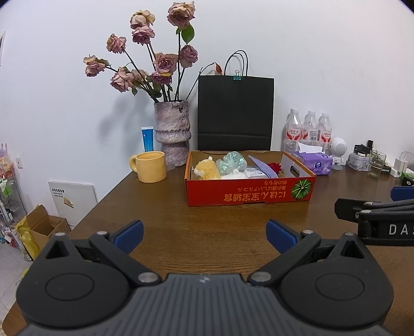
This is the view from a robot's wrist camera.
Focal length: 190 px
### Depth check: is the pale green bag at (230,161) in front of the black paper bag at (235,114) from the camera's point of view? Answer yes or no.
Yes.

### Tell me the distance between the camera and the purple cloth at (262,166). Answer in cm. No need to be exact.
54 centimeters.

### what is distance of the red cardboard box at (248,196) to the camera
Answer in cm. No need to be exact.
45 centimeters.

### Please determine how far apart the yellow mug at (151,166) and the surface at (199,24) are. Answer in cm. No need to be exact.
58 centimeters.

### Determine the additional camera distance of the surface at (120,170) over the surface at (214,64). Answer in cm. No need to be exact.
22 centimeters.

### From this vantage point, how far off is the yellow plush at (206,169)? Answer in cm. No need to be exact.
46 centimeters.

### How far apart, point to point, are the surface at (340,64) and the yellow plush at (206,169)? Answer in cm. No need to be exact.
75 centimeters.

